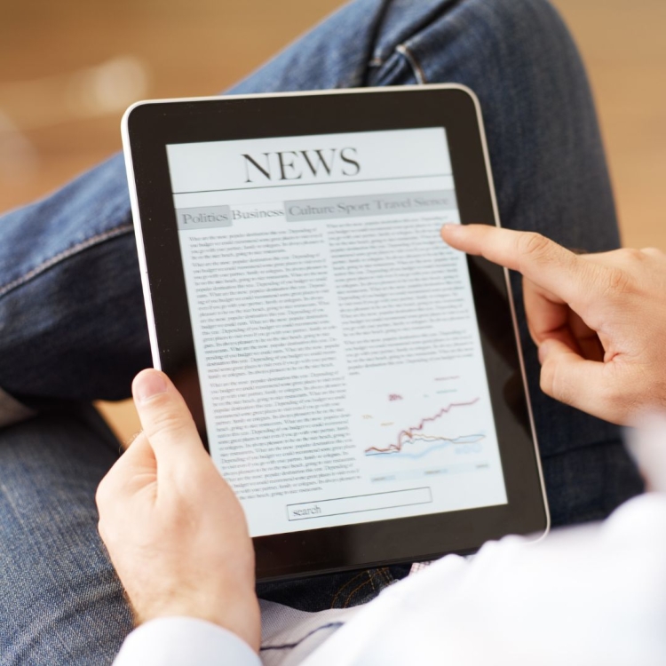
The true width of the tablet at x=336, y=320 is 0.16 metres.
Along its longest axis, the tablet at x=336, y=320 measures 0.24 metres.
